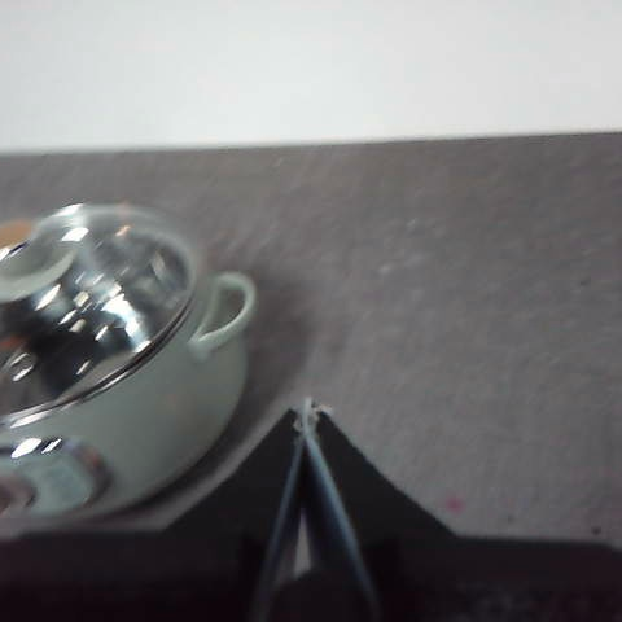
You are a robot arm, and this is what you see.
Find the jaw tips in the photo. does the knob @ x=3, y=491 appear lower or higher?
lower
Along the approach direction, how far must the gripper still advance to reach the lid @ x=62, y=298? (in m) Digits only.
0.358
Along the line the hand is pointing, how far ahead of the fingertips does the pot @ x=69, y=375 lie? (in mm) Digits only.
351
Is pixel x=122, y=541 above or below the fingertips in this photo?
below
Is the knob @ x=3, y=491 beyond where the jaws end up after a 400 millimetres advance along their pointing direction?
nope
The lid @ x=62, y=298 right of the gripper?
nope
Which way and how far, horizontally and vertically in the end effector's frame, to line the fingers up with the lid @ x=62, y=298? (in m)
left by 0.212; down by 0.101
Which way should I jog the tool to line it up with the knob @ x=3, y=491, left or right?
left
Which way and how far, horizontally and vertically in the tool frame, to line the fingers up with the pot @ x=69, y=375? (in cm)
left by 21.4; down by 17.1
